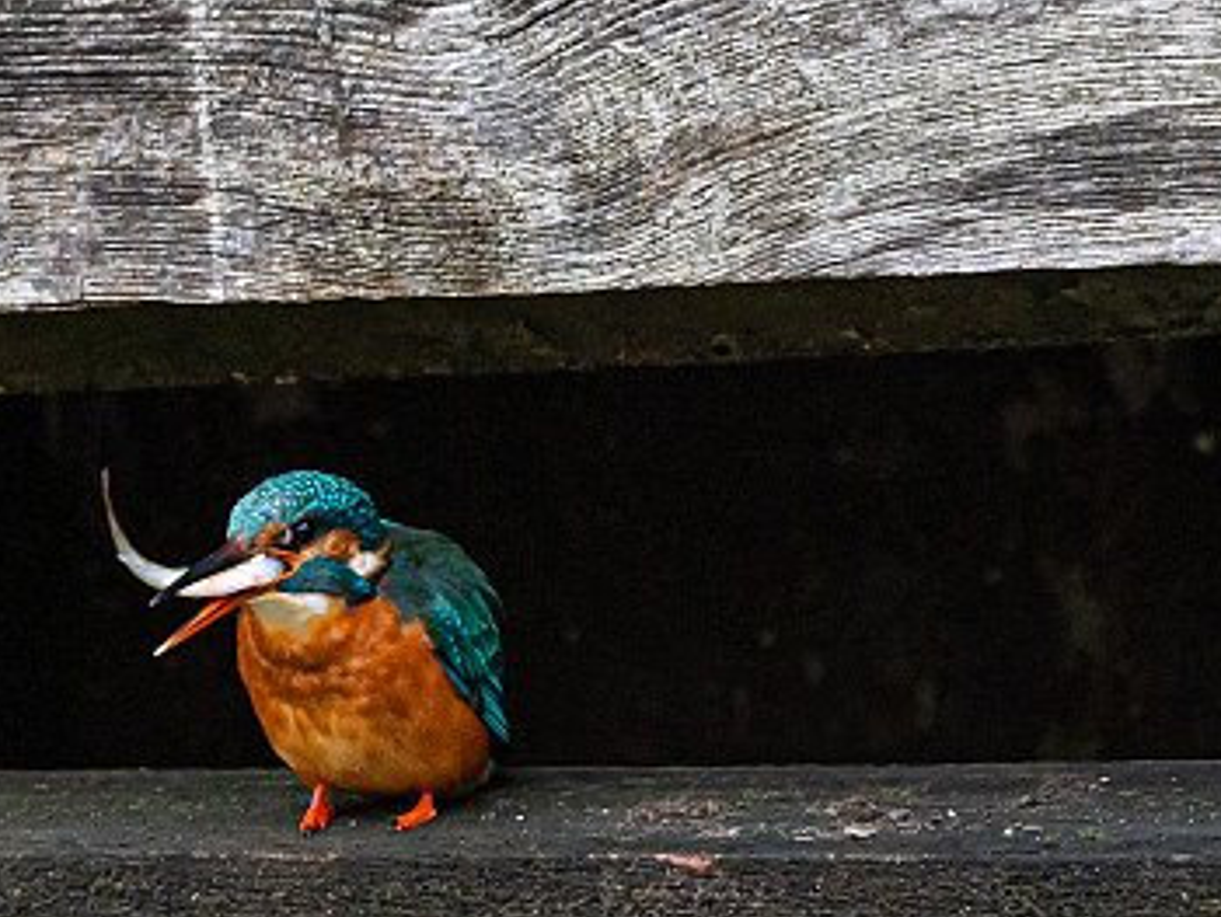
Q: distance between the spot at (706, 36) and the kingfisher at (350, 639)?
Answer: They're about 190 mm apart.
The kingfisher is how far from the camera?
Answer: 893 mm or so.
What distance separates the spot at (706, 36) from the camera?
Answer: Approximately 794 mm.
